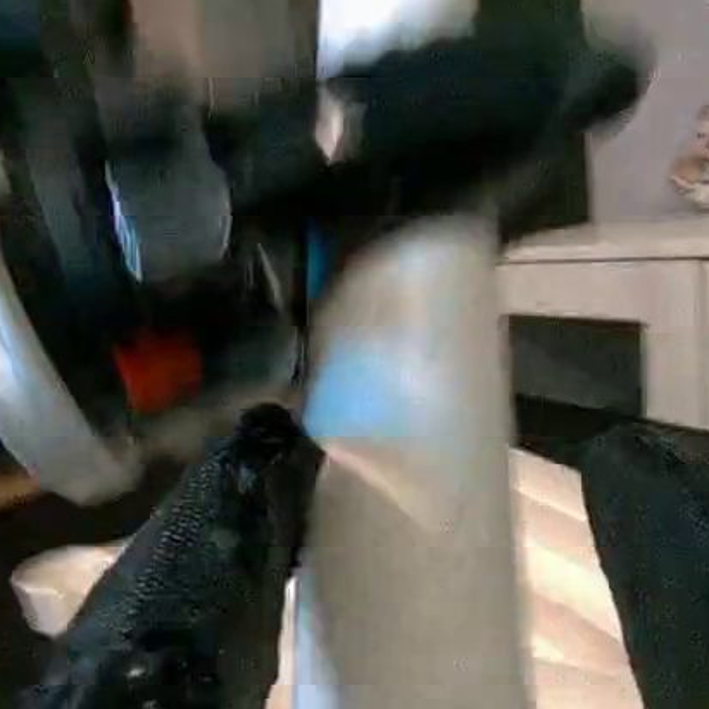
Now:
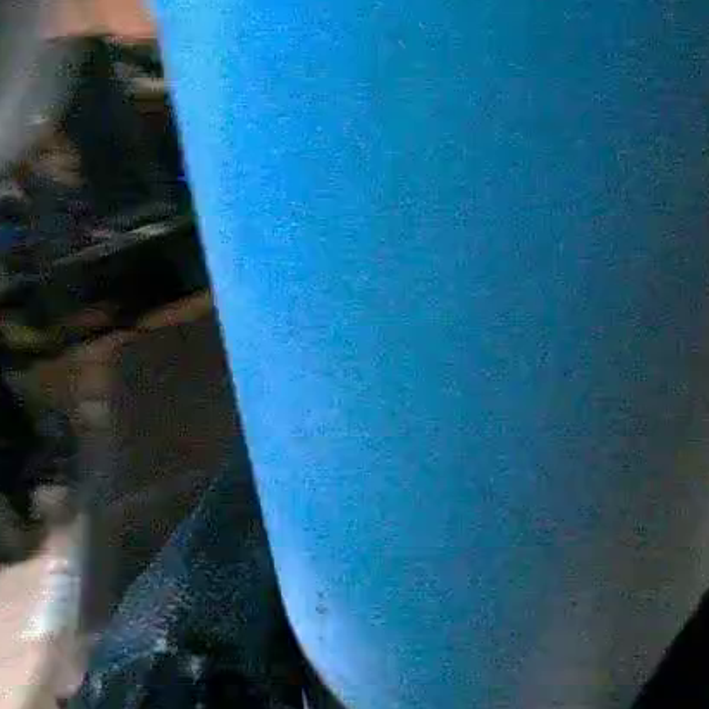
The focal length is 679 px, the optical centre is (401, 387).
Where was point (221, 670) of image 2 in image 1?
on the gripper
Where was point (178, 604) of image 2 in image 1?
on the gripper
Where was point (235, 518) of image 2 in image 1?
on the gripper
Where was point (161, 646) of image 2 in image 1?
on the gripper
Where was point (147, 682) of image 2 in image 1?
on the gripper
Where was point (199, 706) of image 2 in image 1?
on the gripper
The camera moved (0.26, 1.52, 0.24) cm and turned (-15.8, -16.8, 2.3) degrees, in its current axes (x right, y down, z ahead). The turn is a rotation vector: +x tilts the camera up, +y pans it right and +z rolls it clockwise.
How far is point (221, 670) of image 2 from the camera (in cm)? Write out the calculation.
Same point in image 1: it moves with the camera, so can't triangulate
Depth by eye: about 6.3 cm
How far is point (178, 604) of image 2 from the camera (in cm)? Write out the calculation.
Same point in image 1: it moves with the camera, so can't triangulate
Depth by eye: about 6.7 cm
